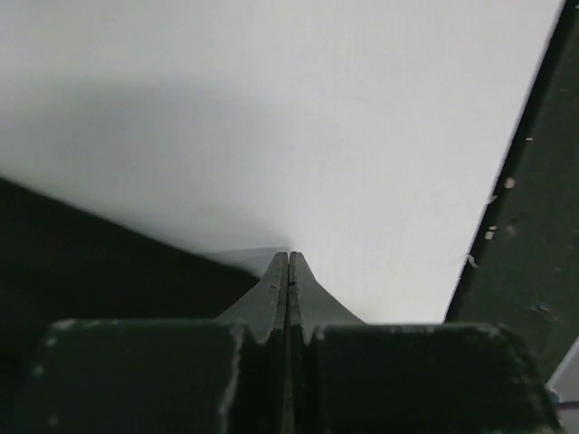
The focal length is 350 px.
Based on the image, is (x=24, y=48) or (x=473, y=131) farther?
(x=473, y=131)

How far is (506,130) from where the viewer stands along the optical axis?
153mm

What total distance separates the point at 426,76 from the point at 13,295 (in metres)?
0.172

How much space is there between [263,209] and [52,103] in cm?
7.6

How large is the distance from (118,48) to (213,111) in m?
0.032

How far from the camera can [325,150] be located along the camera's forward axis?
135mm

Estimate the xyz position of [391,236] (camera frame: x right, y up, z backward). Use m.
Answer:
(0.046, -0.010, -0.165)

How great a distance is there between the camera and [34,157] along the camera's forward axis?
0.353 ft

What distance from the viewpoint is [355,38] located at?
11.9 cm

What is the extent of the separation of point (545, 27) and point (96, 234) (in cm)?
18.6

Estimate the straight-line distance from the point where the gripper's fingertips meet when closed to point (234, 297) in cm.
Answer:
3.2

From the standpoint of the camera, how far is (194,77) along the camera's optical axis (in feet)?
0.363

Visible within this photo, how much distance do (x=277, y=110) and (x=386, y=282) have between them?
106 millimetres

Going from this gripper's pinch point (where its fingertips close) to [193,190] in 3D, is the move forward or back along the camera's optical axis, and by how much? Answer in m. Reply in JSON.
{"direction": "back", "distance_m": 0.022}

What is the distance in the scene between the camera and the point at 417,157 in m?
0.148

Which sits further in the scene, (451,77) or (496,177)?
(496,177)

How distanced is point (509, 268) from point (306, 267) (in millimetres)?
138

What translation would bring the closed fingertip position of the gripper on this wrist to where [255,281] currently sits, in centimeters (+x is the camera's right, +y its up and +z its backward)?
(-1.4, -1.2, -0.6)

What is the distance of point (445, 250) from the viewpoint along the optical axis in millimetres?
179

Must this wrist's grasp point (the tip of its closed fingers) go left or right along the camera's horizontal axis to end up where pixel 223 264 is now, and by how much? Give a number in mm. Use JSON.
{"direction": "left", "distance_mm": 27}

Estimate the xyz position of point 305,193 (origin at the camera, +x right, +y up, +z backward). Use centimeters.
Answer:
(0.5, 0.9, -14.1)

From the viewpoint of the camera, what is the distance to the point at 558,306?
0.750ft

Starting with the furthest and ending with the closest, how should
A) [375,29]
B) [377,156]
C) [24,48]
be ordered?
[377,156]
[375,29]
[24,48]

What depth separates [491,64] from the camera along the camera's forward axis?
13.7 centimetres

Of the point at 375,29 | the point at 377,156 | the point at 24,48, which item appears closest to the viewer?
the point at 24,48

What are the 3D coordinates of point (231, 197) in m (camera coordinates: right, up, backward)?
(-0.023, 0.006, -0.133)
